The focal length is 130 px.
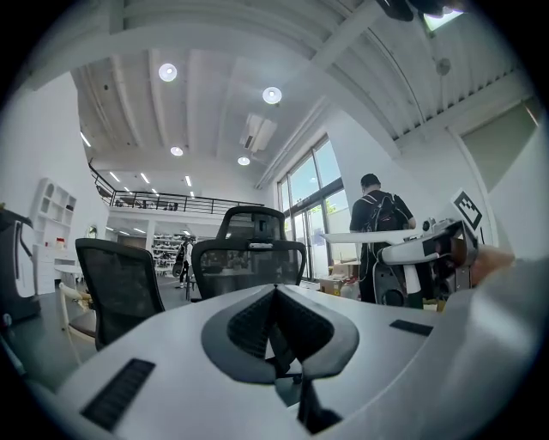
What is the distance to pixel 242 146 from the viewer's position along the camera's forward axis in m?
4.92

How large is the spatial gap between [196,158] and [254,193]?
317.5 cm

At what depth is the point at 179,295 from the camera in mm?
2441

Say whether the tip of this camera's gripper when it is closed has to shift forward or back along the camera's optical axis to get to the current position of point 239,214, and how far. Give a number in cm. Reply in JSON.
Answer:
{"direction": "forward", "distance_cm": 41.8}

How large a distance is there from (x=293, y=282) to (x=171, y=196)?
6.10 m

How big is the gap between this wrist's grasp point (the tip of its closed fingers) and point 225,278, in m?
0.45

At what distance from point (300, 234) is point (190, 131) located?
587.6cm

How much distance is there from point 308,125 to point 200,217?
5.23m

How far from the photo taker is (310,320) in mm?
69

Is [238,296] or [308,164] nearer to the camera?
[238,296]

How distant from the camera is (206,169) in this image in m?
5.24

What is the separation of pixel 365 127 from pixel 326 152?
2530 millimetres

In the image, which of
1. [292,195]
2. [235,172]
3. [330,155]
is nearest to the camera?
[330,155]

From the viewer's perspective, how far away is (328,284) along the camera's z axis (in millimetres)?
2029

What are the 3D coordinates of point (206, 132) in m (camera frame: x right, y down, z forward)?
(-2.668, -3.546, 4.223)

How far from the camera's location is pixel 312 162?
161.38 inches

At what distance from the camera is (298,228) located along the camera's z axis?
462.7 centimetres

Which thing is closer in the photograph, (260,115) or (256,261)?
(256,261)

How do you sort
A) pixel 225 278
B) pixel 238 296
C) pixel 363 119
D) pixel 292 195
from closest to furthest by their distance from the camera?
pixel 238 296 < pixel 225 278 < pixel 363 119 < pixel 292 195

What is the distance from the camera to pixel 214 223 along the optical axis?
5.10 meters

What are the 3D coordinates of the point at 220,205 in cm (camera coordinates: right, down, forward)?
(-238.3, -71.8, 551.7)

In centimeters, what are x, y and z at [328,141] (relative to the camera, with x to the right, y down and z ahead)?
(170.9, -248.5, 344.7)

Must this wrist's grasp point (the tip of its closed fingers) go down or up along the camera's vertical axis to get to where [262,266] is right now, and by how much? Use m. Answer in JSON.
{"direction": "down", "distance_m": 0.136}

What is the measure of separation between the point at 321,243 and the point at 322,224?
55.2 cm

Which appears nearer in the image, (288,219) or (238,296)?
(238,296)

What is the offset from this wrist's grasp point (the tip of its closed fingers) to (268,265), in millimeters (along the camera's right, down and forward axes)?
(-31, 136, 430)

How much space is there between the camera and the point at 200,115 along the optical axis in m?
3.50
